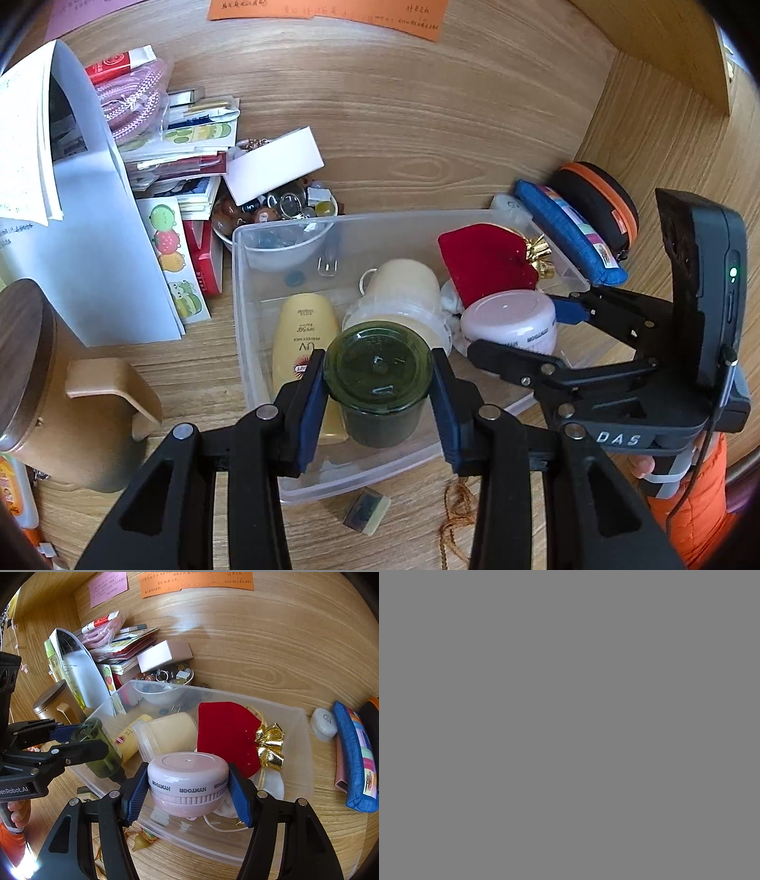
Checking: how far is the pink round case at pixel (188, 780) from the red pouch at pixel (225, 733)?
They're about 0.067 m apart.

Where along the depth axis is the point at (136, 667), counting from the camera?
I'd estimate 0.240 m.

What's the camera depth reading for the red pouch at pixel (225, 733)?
I'd say 0.131 m.

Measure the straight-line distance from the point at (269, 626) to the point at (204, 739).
0.207 m

